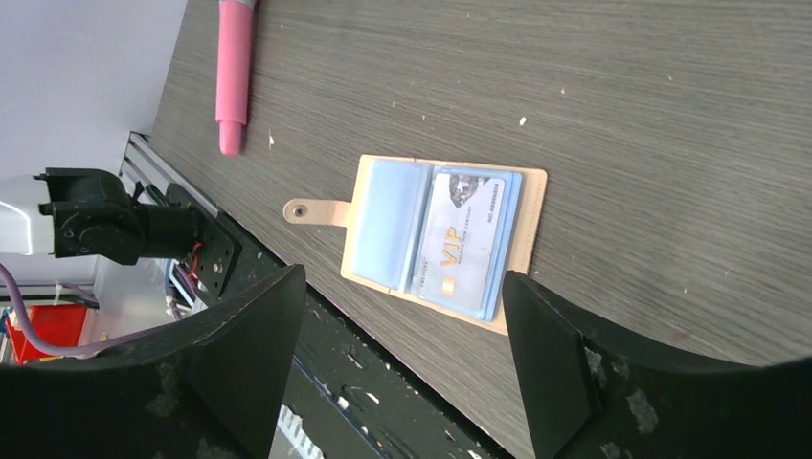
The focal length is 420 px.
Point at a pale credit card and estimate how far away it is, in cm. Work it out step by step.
Location: (452, 260)
Endpoints: (443, 305), (472, 175)
Span in pixels = √((472 − 443)² + (305 − 175)²) = 133 px
True span ≈ 8.9 cm
Depth = focal length × true span ÷ span in pixels = 420 × 8.9 ÷ 133 = 28.1 cm
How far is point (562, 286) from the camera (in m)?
0.241
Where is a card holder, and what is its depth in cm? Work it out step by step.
Location: (440, 217)
Endpoints: (387, 292), (433, 160)
Span in pixels = √((433 − 387)² + (292 − 160)²) = 140 px
True span ≈ 10.3 cm
Depth = focal length × true span ÷ span in pixels = 420 × 10.3 ÷ 140 = 30.9 cm
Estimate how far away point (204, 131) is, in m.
0.527
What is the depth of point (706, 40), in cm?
20.8
